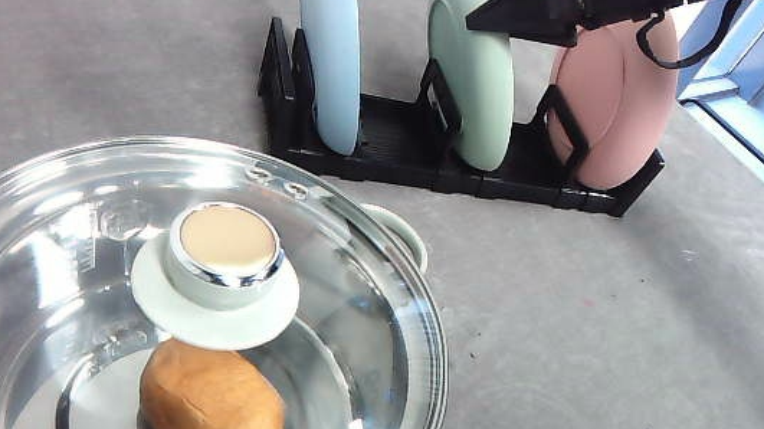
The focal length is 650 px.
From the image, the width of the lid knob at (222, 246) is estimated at 6.0 cm.
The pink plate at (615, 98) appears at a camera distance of 63.1 cm.
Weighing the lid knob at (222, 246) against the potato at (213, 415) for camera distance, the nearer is the lid knob.
